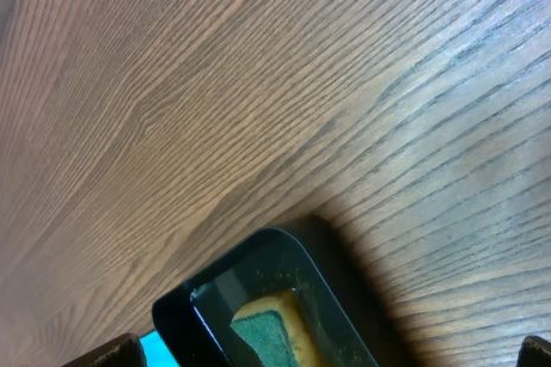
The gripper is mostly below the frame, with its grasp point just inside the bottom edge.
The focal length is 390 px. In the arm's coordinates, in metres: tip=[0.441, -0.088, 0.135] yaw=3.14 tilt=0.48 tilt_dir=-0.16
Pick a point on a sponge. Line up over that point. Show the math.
Sponge: at (269, 326)
Going straight down, the gripper lands at: (448, 197)
Error right in the image ≈ -0.106 m
Error up in the image ≈ -0.103 m
Image right, in the arm's axes = (cos(yaw), sin(yaw)) = (cos(3.14), sin(3.14)) = (-1.000, 0.002)
Image up, in the arm's axes = (-sin(yaw), cos(yaw)) = (-0.002, -1.000)
Move = error right × image right + error up × image up = -0.106 × (-1.000, 0.002) + (-0.103) × (-0.002, -1.000) = (0.106, 0.103) m
Goal = tip + move = (0.441, -0.088) + (0.106, 0.103) = (0.547, 0.015) m
Length of the move = √(0.106² + 0.103²) = 0.148 m
Lined up to begin with (within 0.02 m)? 0.148 ≥ 0.02, so no
